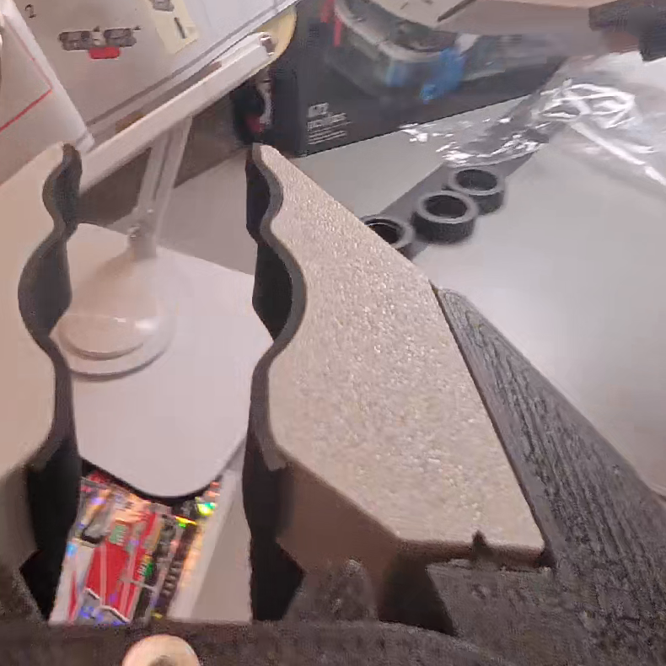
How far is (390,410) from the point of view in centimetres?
8.3

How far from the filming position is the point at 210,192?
53.6 cm

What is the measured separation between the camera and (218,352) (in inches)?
16.08

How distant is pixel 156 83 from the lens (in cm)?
28.4

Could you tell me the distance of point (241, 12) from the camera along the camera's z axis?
0.338 m

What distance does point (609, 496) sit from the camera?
0.080 meters
